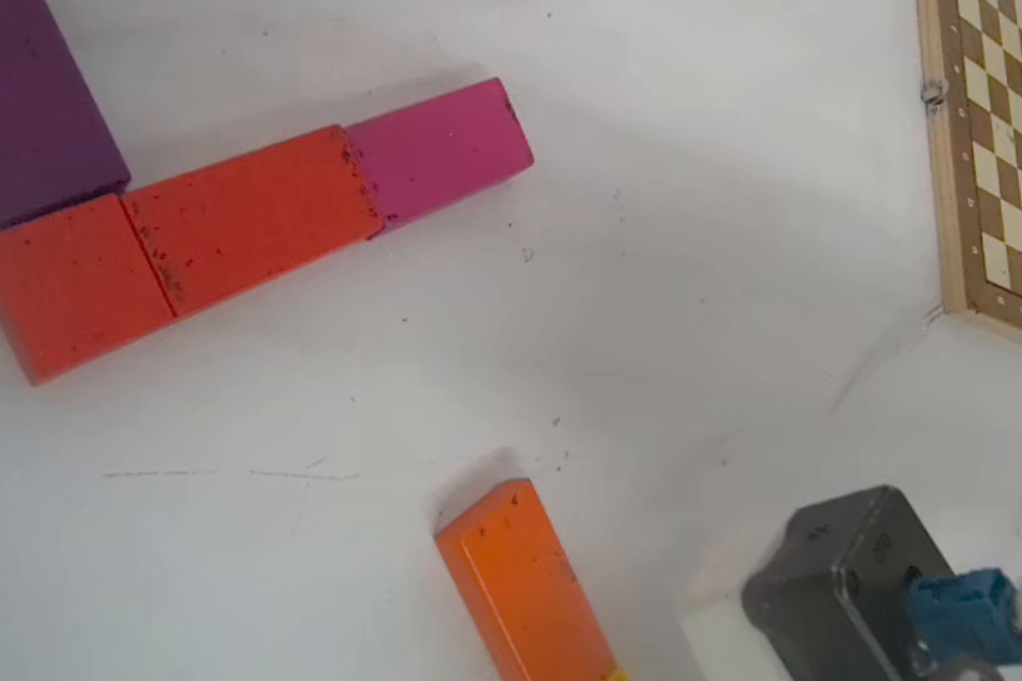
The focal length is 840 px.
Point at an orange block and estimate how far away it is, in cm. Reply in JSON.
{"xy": [500, 549], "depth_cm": 23.1}
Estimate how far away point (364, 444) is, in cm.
23.0
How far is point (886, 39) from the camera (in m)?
0.462
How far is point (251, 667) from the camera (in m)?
0.202
